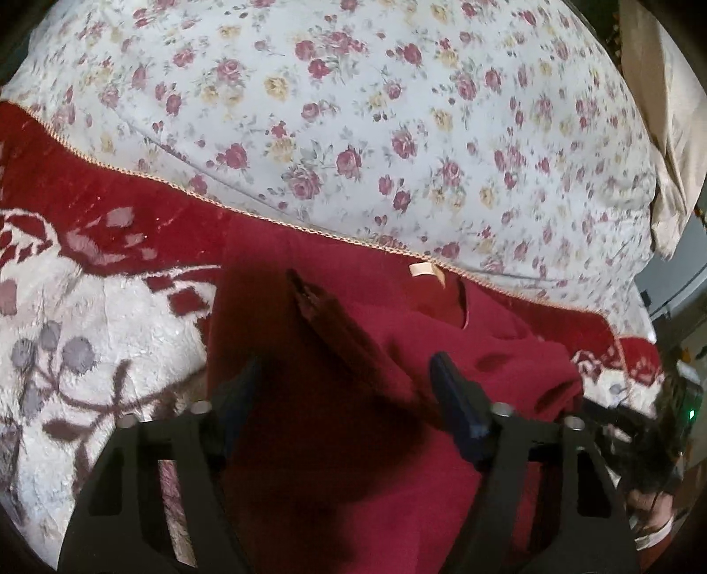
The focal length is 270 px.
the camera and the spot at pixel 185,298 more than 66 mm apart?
Yes

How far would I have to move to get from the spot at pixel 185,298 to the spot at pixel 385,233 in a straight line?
211 mm

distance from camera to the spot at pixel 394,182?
261 mm

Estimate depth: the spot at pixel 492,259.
324 mm

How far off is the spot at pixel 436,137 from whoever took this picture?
247 mm

